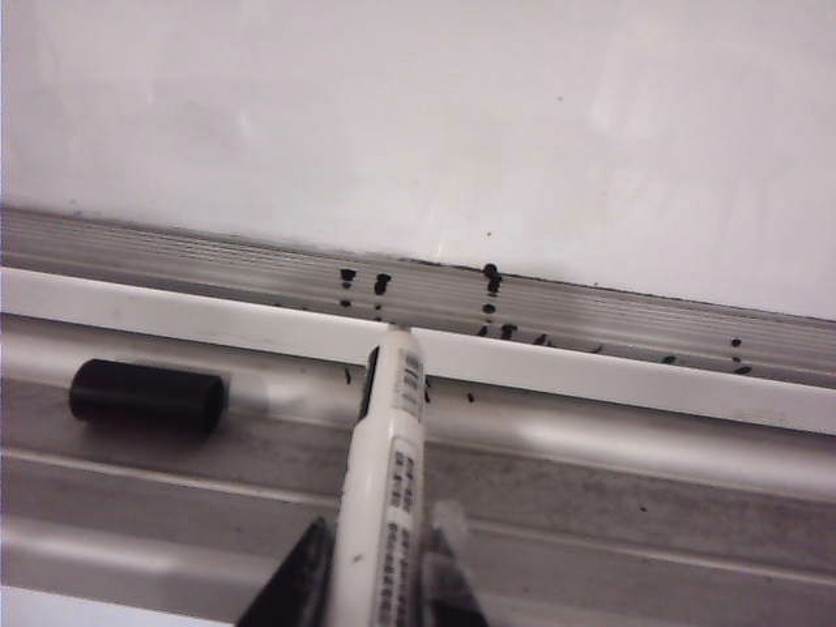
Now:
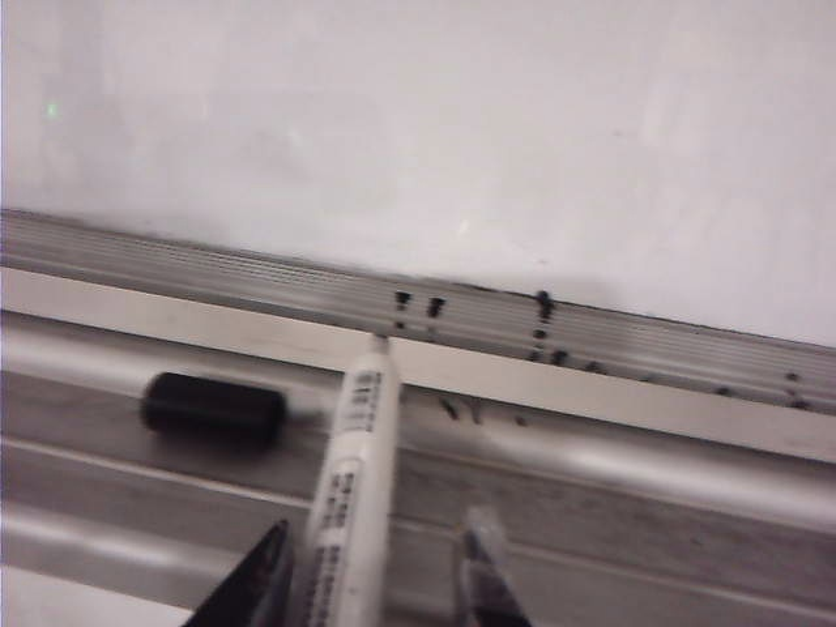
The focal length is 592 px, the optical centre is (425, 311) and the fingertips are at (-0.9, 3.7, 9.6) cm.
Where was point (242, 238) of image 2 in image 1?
[179, 217]
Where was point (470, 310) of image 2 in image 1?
[418, 285]
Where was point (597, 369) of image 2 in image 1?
[546, 341]
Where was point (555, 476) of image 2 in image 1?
[505, 450]
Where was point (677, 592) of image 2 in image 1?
[626, 559]
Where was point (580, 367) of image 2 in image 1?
[529, 341]
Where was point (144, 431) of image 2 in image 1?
[73, 422]
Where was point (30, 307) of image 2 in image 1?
out of view
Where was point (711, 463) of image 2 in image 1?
[658, 430]
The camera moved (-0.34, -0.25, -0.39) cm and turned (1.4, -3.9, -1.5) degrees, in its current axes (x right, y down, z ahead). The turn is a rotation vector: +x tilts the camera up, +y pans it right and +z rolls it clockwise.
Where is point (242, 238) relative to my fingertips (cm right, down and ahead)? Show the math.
Same point in image 1: (179, 217)
Lens distortion: small, but the point shifts too little to triangulate reliably
Estimated depth ≈ 16.1 cm
Right of the camera = (x − centre x) × depth / focal length = (242 − 425) × 16.1 / 592 = -5.0 cm
Down from the camera = (y − centre y) × depth / focal length = (238 − 311) × 16.1 / 592 = -2.0 cm
From the fingertips = (right, down, depth) − fingertips = (-5.0, -2.0, 16.1) − (-0.9, 3.7, 9.6) = (-4.1, -5.7, 6.5) cm
Between the fingers? no
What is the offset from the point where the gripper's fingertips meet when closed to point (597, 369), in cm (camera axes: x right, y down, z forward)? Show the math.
Same point in image 1: (546, 341)
Lens distortion: small
Corrected for the turn = (546, 341) rotated by (-1.4, 3.9, 1.5) degrees = (588, 360)
Shift in x = 588 − 597 = -9 px, too small to triangulate
Estimated depth ≈ 15.6 cm
Right of the camera = (x − centre x) × depth / focal length = (597 − 425) × 15.6 / 592 = 4.5 cm
Down from the camera = (y − centre y) × depth / focal length = (369 − 311) × 15.6 / 592 = 1.5 cm
From the fingertips = (right, down, depth) − fingertips = (4.5, 1.5, 15.6) − (-0.9, 3.7, 9.6) = (5.4, -2.2, 6.0) cm
Between the fingers? no
